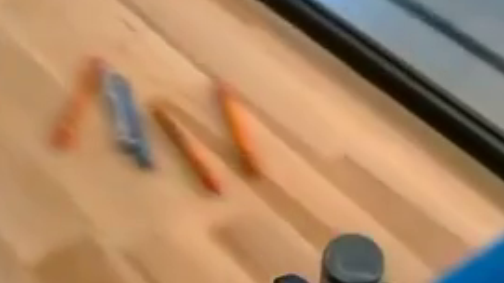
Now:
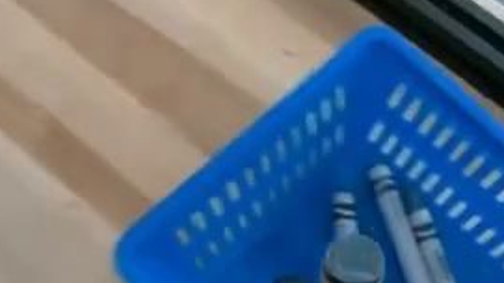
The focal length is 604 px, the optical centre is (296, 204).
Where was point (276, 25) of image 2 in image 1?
[474, 202]
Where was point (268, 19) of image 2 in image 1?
[469, 198]
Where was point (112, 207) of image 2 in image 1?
out of view
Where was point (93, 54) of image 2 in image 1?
[361, 203]
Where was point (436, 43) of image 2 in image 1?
out of view
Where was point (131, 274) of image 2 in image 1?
out of view
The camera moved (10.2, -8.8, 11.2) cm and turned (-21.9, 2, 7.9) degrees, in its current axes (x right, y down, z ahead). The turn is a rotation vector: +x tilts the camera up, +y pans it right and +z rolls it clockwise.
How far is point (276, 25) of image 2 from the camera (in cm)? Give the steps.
Match in image 1: (474, 202)
Lens distortion: small
Without the rotation = (474, 202) rotated by (21.9, -2, -7.9) degrees = (447, -65)
Parallax in x = 447 - 276 = 171 px
Pixels from centre = 447 - 296 = 151 px
Depth = (focal length * move right - pixels from centre * move ahead) / parallax = (604 * 10.2 - 151 * 11.2) / 171 = (6160.8 - 1691.2) / 171 = 4469.6 / 171 = 26.1 cm
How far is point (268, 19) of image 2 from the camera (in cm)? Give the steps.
Match in image 1: (469, 198)
Lens distortion: small
Without the rotation = (469, 198) rotated by (21.9, -2, -7.9) degrees = (441, -69)
Parallax in x = 441 - 268 = 173 px
Pixels from centre = 441 - 296 = 145 px
Depth = (focal length * move right - pixels from centre * move ahead) / parallax = (604 * 10.2 - 145 * 11.2) / 173 = (6160.8 - 1624) / 173 = 4536.8 / 173 = 26.2 cm
